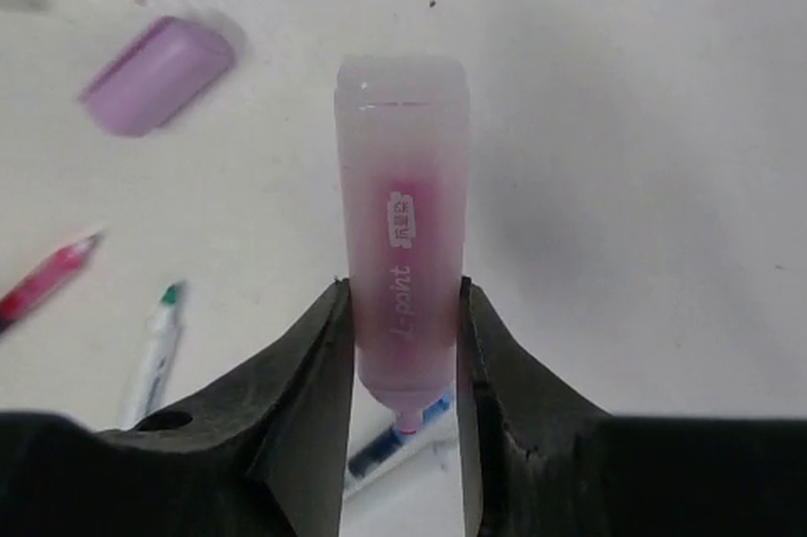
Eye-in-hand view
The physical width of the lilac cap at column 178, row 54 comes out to one inch.
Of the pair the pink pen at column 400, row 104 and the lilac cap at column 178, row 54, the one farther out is the lilac cap.
